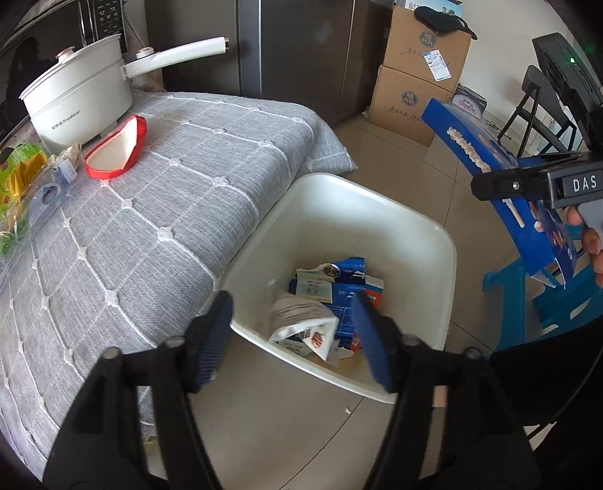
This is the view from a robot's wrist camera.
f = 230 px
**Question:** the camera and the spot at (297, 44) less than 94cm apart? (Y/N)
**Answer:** Y

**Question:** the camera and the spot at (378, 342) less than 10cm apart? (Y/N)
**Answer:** Y

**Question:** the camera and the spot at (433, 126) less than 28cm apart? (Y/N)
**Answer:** Y

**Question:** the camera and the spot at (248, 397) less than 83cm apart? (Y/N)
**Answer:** Y

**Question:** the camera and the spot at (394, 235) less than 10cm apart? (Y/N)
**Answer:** N

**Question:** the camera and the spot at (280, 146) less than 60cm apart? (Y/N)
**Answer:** Y

